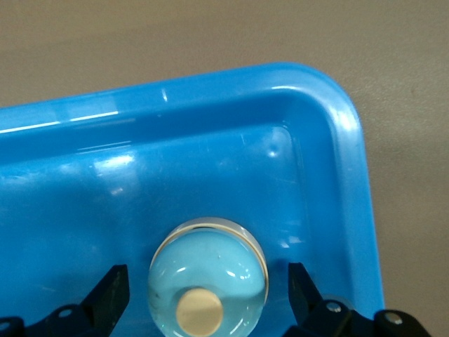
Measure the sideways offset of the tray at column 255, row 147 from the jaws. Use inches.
right by 1.0 inches
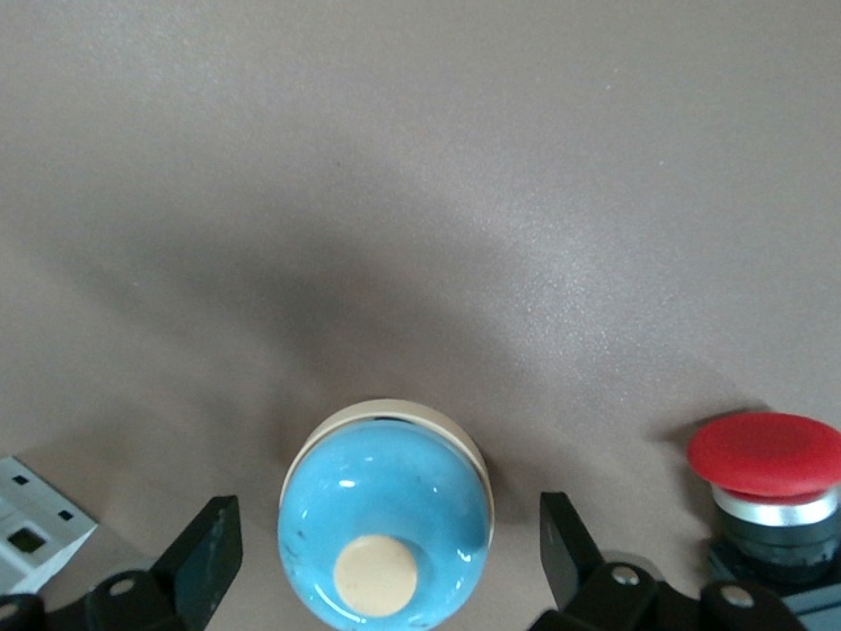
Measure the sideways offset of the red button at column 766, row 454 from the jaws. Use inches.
right by 3.8 inches
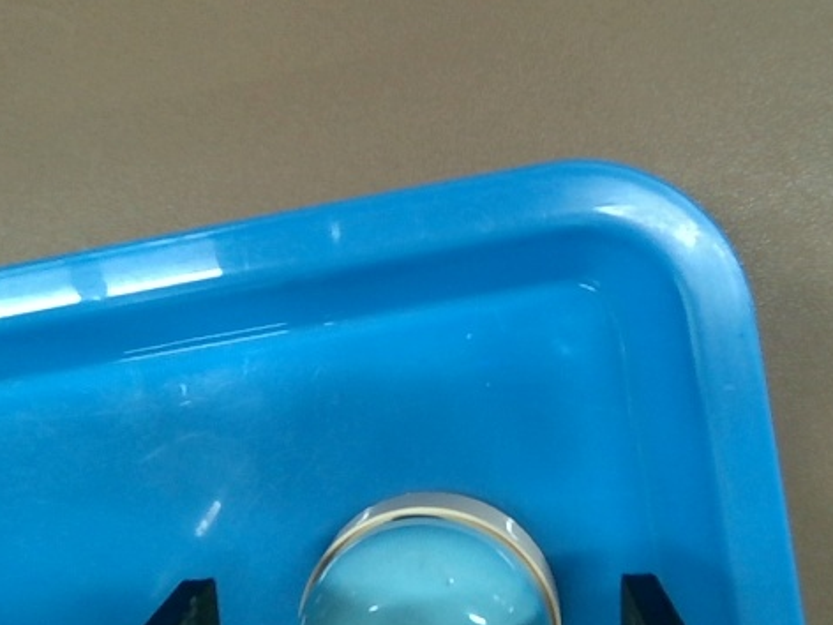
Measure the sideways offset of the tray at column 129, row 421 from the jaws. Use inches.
left by 3.0 inches
